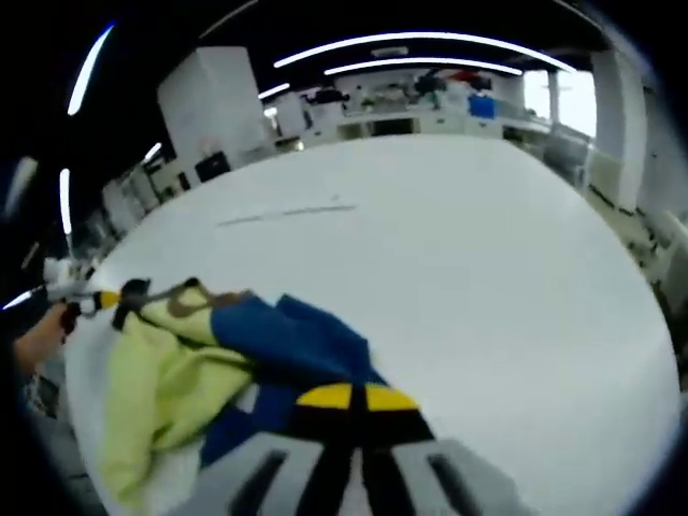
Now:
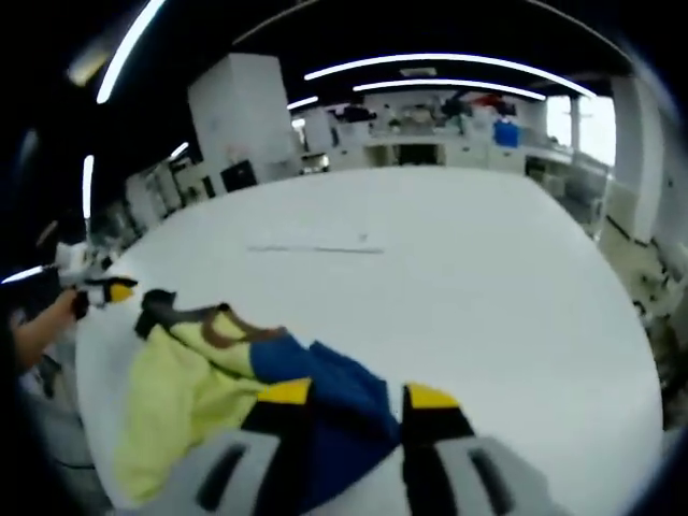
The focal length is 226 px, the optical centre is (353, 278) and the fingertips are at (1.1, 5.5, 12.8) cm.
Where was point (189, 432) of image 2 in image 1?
[155, 412]
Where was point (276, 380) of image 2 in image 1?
[242, 344]
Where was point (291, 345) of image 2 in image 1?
[257, 305]
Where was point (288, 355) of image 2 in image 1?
[253, 316]
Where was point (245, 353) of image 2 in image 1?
[206, 318]
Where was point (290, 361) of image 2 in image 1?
[256, 323]
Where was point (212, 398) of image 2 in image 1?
[175, 370]
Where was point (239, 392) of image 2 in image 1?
[200, 360]
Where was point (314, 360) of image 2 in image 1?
[283, 318]
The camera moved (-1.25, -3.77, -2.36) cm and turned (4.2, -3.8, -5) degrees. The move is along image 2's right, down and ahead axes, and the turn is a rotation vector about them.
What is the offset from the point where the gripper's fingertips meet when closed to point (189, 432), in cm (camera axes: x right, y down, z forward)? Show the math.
Same point in image 1: (155, 412)
Lens distortion: too large to triangulate
Depth by eye ≈ 14.1 cm
Right of the camera ≈ -16.4 cm
Down from the camera ≈ 15.4 cm
Offset = (right, down, depth) - fingertips = (-16.4, 15.4, 14.1) - (1.1, 5.5, 12.8) = (-17.5, 9.9, 1.3) cm
Between the fingers? no
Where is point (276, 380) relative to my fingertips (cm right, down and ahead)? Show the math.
Same point in image 1: (242, 344)
Lens distortion: too large to triangulate
Depth by eye ≈ 16.6 cm
Right of the camera ≈ -6.3 cm
Down from the camera ≈ 8.4 cm
Offset = (right, down, depth) - fingertips = (-6.3, 8.4, 16.6) - (1.1, 5.5, 12.8) = (-7.4, 2.9, 3.8) cm
Between the fingers? no
